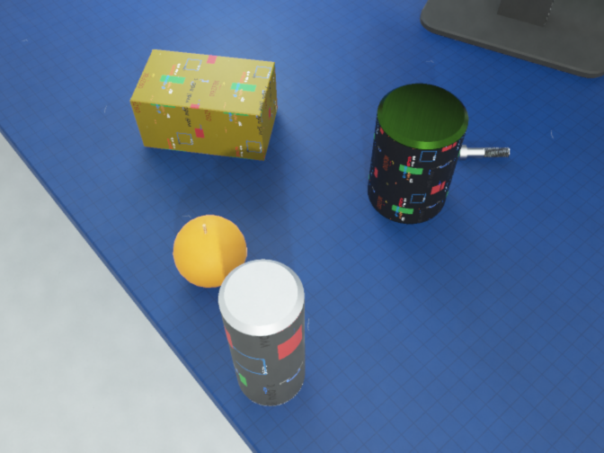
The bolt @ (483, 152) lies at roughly 61.1 centimetres from the camera.
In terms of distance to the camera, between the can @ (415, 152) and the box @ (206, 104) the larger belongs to the box.
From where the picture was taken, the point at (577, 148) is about 62.8 centimetres away.
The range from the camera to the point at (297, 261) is 55.6 centimetres.
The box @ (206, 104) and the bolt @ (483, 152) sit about 26.9 centimetres from each other.
